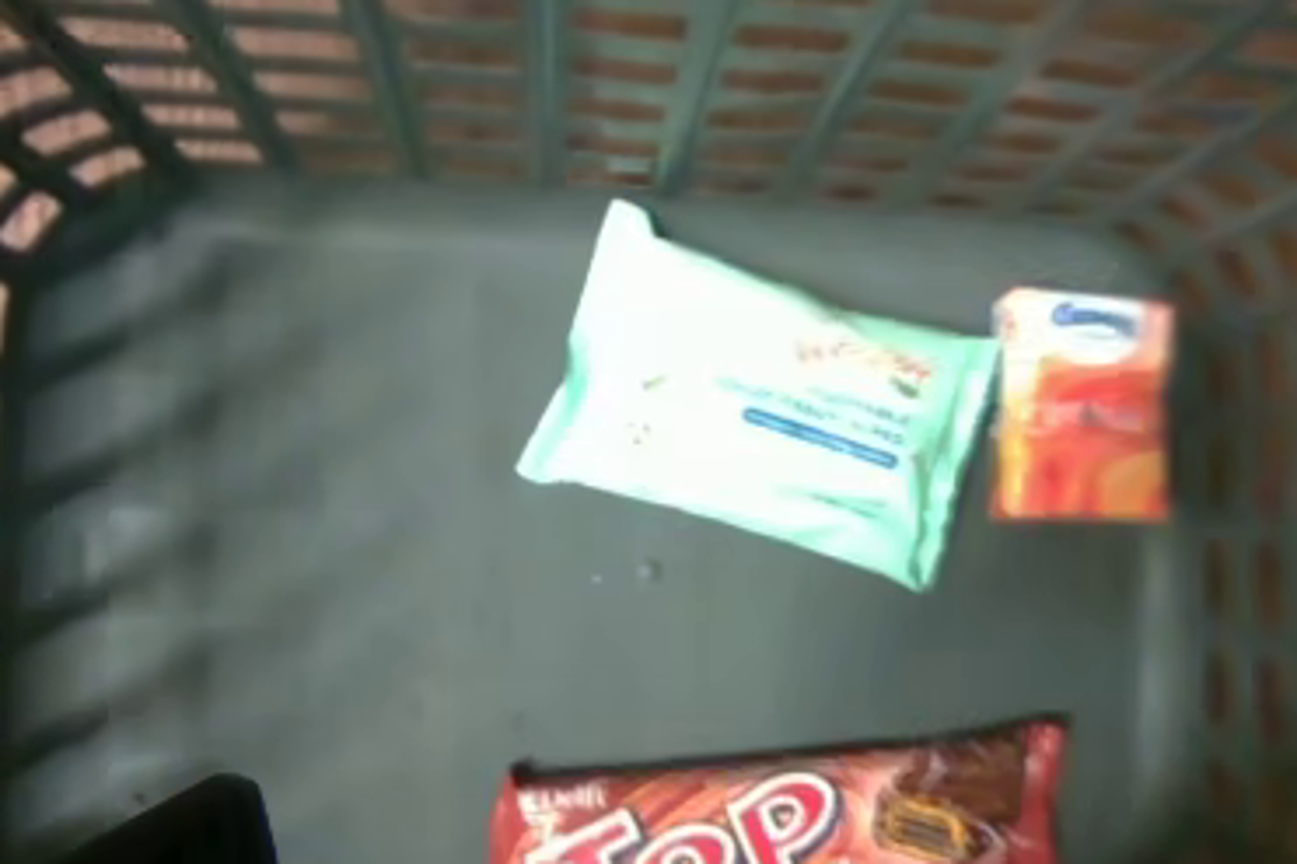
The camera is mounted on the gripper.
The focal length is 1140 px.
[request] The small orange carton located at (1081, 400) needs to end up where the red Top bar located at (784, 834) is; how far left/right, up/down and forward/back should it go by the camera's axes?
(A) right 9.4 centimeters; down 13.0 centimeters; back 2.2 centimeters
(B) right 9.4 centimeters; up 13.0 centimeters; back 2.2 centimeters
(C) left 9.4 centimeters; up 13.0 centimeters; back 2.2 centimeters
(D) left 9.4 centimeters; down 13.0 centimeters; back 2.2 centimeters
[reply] D
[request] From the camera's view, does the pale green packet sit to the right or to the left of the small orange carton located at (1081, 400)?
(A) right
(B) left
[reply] B
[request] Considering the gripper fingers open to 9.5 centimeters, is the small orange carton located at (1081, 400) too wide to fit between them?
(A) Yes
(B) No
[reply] B
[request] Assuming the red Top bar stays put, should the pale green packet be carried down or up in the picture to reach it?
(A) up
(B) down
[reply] B
